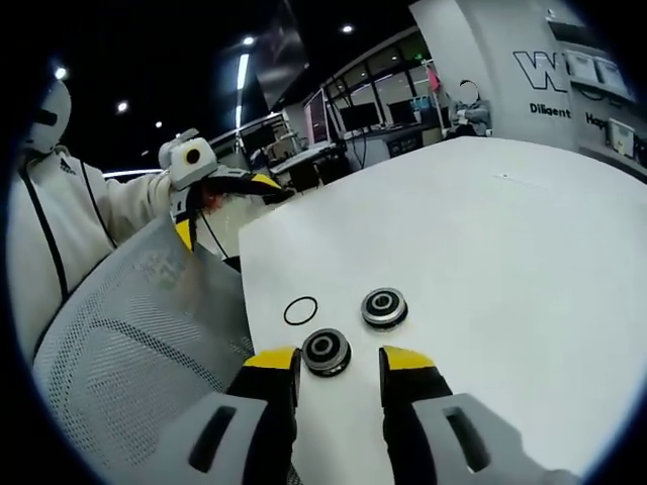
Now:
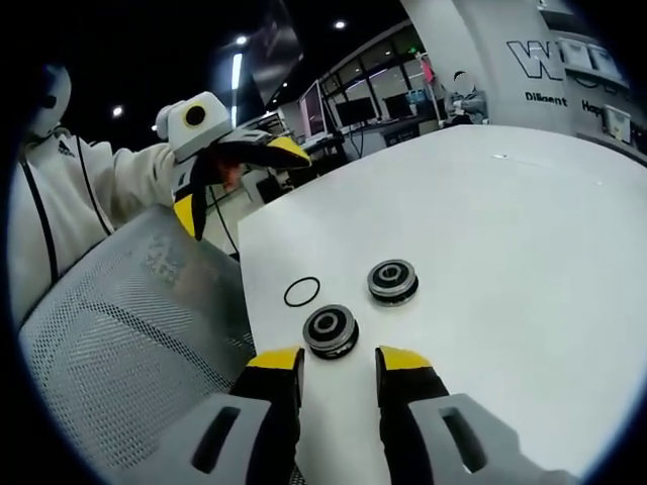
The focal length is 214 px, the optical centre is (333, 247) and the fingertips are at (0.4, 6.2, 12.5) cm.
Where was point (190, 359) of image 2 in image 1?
[195, 369]
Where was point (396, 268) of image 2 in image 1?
[388, 297]
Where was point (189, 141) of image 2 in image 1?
[187, 175]
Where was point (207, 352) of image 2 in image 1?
[210, 361]
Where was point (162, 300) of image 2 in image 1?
[167, 314]
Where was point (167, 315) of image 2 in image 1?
[172, 328]
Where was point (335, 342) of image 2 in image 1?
[329, 363]
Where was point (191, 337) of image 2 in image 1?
[195, 348]
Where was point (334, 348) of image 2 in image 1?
[329, 368]
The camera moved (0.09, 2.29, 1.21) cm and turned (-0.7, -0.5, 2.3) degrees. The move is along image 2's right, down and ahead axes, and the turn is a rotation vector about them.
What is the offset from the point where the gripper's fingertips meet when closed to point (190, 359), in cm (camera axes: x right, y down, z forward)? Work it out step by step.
Same point in image 1: (195, 369)
Lens distortion: too large to triangulate
Depth by eye ≈ 13.7 cm
Right of the camera ≈ -12.4 cm
Down from the camera ≈ 9.7 cm
Offset = (right, down, depth) - fingertips = (-12.4, 9.7, 13.7) - (0.4, 6.2, 12.5) = (-12.8, 3.5, 1.2) cm
Between the fingers? no
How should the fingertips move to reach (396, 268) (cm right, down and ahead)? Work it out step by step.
Same point in image 1: (388, 297)
Lens distortion: too large to triangulate
Depth by eye ≈ 17.5 cm
Right of the camera ≈ 5.4 cm
Down from the camera ≈ 1.7 cm
Offset = (right, down, depth) - fingertips = (5.4, 1.7, 17.5) - (0.4, 6.2, 12.5) = (5.0, -4.5, 5.0) cm
Between the fingers? no
